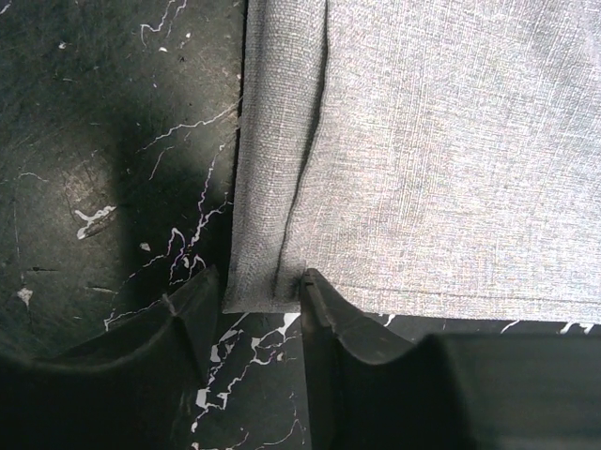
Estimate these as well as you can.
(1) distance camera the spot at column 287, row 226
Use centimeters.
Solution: About 14.8 centimeters
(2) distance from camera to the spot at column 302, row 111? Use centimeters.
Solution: About 13.8 centimeters
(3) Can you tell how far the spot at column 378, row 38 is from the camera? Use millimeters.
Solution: About 144 millimeters
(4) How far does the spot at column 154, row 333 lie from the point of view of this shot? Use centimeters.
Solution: About 8.3 centimeters
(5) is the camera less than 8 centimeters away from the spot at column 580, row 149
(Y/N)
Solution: N
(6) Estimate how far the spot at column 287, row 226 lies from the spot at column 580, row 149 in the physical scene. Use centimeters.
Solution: About 13.4 centimeters
